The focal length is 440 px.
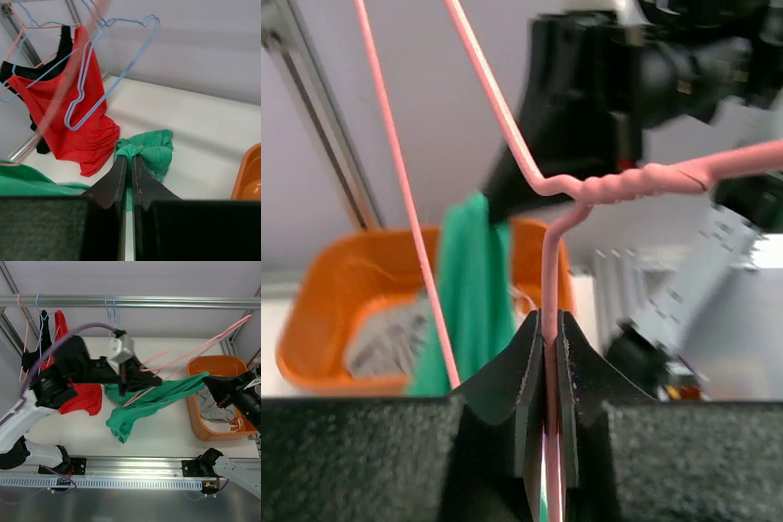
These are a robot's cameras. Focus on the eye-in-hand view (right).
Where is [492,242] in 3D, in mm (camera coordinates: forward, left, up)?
(273, 18, 11)

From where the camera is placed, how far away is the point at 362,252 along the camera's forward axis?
2.444 ft

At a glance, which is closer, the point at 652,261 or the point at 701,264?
the point at 701,264

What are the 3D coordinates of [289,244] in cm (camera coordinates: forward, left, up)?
(90.3, 45.9, 3.2)

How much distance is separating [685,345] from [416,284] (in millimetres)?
481

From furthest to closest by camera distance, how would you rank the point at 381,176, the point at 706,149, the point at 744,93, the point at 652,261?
the point at 652,261
the point at 381,176
the point at 706,149
the point at 744,93

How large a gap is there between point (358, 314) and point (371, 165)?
0.25 meters

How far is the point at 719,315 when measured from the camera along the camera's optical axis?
29.80 inches

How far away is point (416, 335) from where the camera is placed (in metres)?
0.70

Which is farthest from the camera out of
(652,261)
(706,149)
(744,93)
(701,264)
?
(652,261)

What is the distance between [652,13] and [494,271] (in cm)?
19.4

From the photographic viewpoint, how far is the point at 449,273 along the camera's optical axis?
0.27 metres

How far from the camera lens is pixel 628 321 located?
1.909 feet

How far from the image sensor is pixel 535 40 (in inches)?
10.51

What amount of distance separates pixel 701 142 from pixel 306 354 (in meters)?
0.66

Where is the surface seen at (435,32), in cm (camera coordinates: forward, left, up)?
(58.3, 11.2, 29.6)

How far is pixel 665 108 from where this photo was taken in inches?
10.47

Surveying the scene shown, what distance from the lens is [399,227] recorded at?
2.685 ft

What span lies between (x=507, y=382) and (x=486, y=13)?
58.4 centimetres

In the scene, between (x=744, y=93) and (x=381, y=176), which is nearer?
(x=744, y=93)

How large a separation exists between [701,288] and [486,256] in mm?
354

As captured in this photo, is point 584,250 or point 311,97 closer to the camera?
point 311,97

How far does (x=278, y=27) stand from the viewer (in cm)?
54.0
